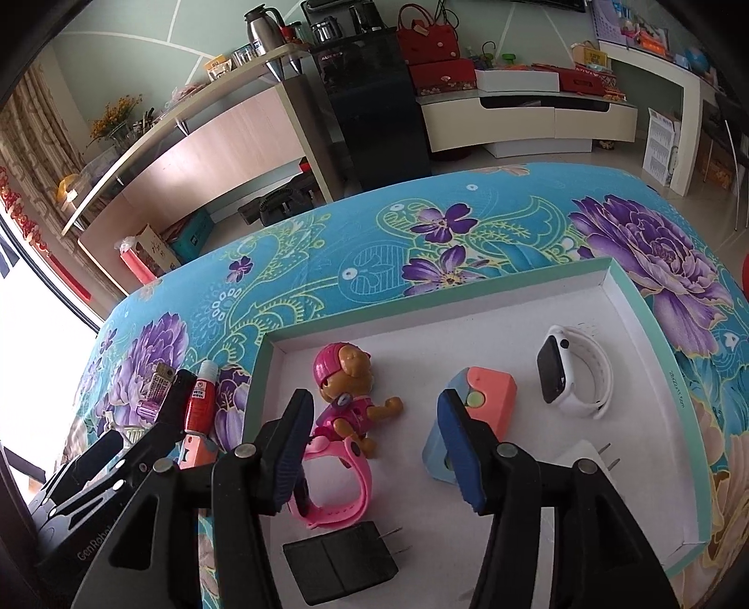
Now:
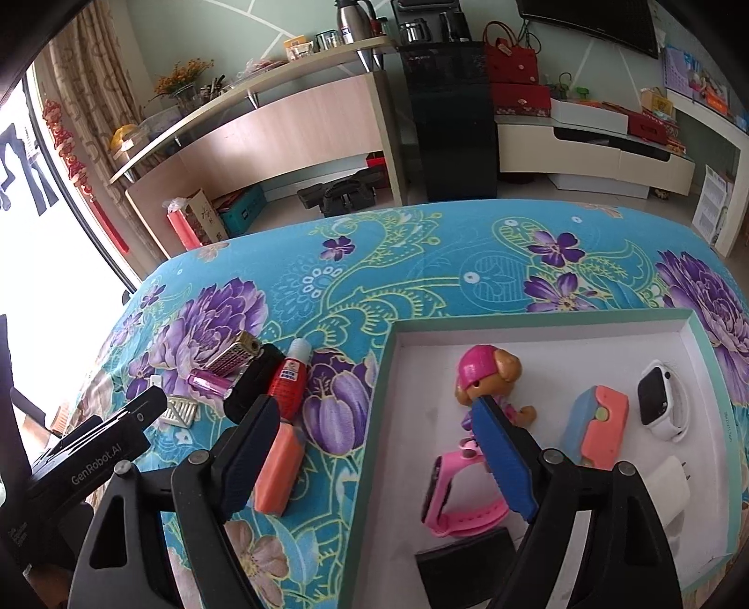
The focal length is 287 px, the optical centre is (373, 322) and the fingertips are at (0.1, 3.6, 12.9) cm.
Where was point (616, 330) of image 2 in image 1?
[510, 298]
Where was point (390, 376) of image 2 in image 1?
[268, 384]
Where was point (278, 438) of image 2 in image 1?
[190, 450]
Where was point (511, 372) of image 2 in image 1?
[353, 367]
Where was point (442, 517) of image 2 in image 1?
[308, 510]
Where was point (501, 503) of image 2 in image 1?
[360, 496]
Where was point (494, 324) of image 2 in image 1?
[356, 319]
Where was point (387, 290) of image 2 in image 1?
[275, 302]
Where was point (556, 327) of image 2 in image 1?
[432, 307]
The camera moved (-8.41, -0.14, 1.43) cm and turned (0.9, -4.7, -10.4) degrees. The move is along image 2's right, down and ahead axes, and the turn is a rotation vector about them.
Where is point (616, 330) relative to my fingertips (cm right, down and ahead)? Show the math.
Match in image 1: (510, 298)
Lens distortion: too large to triangulate
Depth ≈ 17.3 cm
Right of the camera ≈ 19.9 cm
Down from the camera ≈ 0.7 cm
From the fingertips = (right, down, depth) - fingertips = (19.9, 0.7, 17.3) - (0.1, 3.6, 12.9) = (19.8, -2.9, 4.4) cm
Is that point where the fingertips would close? no
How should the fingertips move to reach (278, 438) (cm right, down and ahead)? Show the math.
Match in image 1: (190, 450)
Lens distortion: too large to triangulate
Depth ≈ 18.2 cm
Right of the camera ≈ -6.6 cm
Down from the camera ≈ 8.2 cm
From the fingertips = (right, down, depth) - fingertips = (-6.6, 8.2, 18.2) - (0.1, 3.6, 12.9) = (-6.7, 4.6, 5.3) cm
Is that point where the fingertips would close? no
